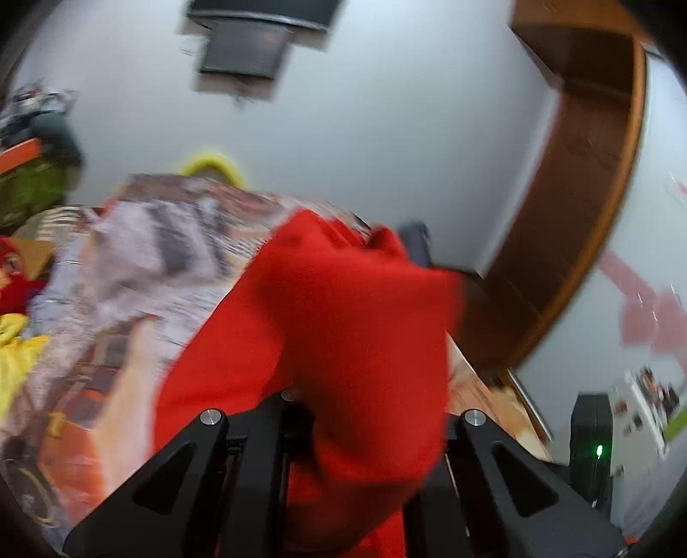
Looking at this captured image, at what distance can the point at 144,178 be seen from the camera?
0.434 metres

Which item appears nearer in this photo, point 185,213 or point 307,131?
point 185,213

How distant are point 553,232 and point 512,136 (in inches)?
29.30

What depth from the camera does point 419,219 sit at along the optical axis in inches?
64.11

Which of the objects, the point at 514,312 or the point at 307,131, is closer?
the point at 307,131

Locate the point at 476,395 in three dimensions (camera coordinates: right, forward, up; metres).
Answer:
(0.217, 0.361, -0.195)

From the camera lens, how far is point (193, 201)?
1.619 feet

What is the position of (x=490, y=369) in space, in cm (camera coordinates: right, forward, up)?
(80.3, 122.1, -51.2)

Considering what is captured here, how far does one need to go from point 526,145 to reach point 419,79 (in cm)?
106.1

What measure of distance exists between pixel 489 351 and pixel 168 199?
65.09 inches

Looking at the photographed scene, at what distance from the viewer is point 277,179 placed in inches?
49.31

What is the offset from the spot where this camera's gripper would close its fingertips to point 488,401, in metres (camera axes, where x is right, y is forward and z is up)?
(0.235, 0.217, -0.169)

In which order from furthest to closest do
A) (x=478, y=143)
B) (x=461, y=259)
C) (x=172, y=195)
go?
(x=461, y=259) > (x=478, y=143) > (x=172, y=195)

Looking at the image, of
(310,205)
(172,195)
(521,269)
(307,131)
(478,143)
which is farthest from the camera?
(521,269)

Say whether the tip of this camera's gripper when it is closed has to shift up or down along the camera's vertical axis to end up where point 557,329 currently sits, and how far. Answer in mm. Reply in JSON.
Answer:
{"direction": "down", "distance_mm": 203}

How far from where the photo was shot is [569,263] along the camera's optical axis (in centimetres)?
123.6

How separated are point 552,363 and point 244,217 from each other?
4.314 feet

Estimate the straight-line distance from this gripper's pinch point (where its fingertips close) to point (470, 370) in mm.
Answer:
389

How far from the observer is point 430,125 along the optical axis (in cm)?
126.5

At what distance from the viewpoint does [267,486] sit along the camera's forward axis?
4.1 cm

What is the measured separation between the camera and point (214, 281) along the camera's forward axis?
0.445 metres

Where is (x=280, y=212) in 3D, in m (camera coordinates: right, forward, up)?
(-0.159, 0.631, 0.159)

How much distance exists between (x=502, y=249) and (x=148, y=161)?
2.442 m

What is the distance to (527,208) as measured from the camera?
159.9 centimetres

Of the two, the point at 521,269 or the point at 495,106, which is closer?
the point at 495,106

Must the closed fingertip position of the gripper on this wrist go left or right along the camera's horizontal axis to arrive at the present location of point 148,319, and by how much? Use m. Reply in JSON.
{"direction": "left", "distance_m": 0.299}

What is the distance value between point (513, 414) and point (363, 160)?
4.300 ft
